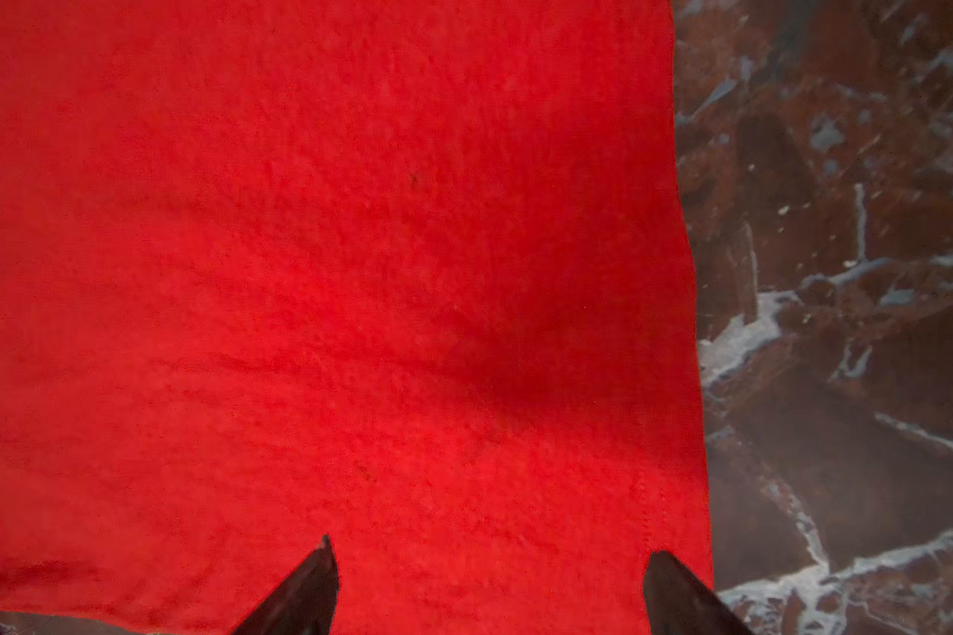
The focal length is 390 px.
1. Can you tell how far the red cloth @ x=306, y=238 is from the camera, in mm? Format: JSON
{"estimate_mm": 140}
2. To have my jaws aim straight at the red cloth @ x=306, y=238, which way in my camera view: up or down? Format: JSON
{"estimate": "up"}
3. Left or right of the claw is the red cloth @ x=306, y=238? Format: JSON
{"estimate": "left"}
